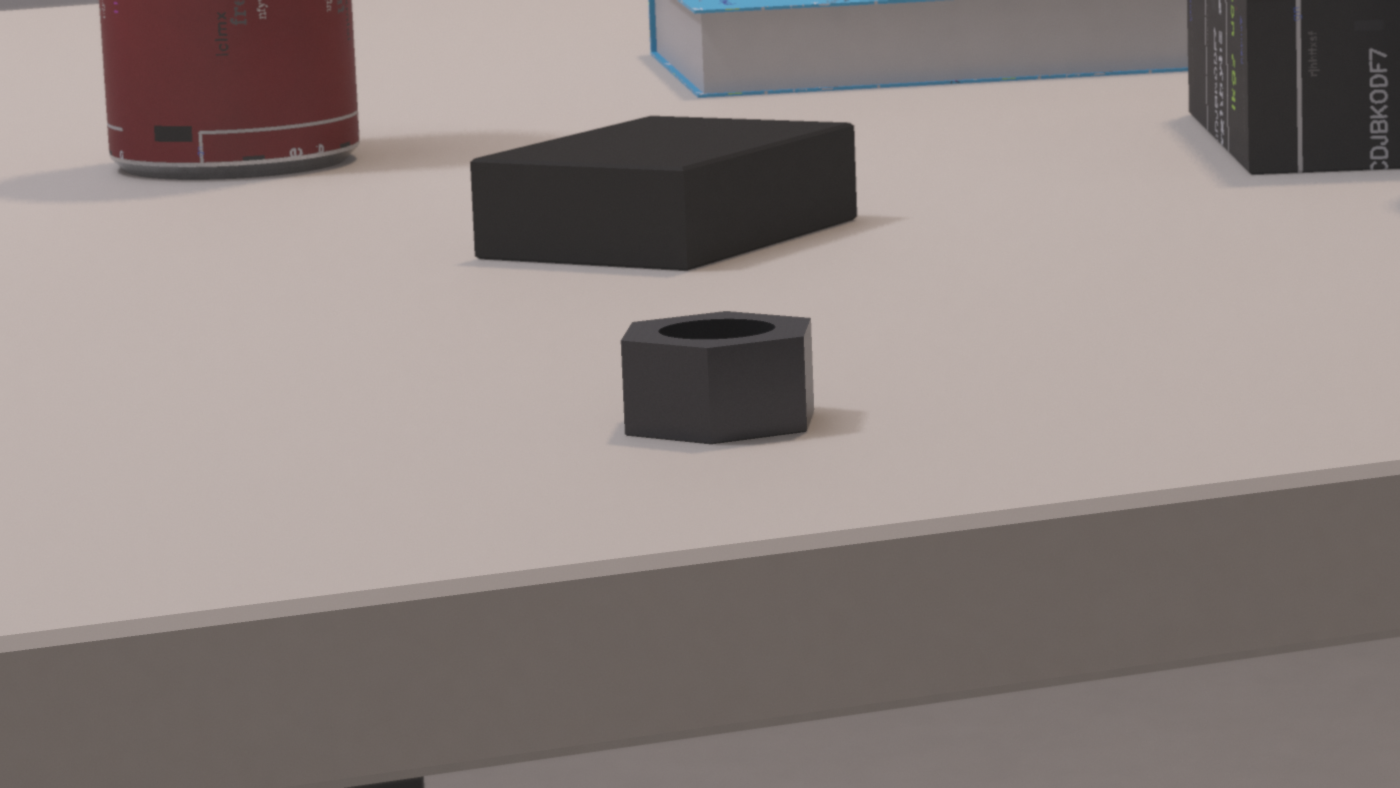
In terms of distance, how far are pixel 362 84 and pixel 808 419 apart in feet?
1.877

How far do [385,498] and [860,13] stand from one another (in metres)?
0.551

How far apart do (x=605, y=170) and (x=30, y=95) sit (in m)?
0.423

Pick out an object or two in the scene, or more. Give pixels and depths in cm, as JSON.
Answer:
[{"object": "nut", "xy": [717, 377], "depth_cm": 72.3}]

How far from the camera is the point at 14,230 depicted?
101.0 cm

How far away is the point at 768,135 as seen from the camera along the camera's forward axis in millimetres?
951

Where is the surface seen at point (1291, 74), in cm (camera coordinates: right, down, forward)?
(14.3, -7.7, 101.3)

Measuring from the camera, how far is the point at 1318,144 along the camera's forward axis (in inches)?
40.01

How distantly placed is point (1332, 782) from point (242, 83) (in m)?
2.448

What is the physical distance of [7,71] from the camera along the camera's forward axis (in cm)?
136.2

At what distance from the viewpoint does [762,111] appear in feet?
3.871

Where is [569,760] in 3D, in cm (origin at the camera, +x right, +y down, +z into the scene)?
(-11.1, 31.1, 356.3)

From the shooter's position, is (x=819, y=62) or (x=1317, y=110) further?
(x=819, y=62)

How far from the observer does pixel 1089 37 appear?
4.032 ft

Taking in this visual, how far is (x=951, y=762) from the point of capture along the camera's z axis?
3.511m

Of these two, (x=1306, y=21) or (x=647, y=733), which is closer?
(x=647, y=733)

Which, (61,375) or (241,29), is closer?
(61,375)

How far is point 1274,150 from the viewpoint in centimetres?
101.6
